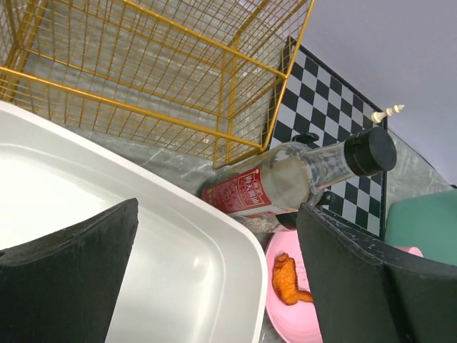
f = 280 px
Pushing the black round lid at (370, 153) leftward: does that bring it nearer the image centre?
yes
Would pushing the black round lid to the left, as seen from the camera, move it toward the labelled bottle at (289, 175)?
yes
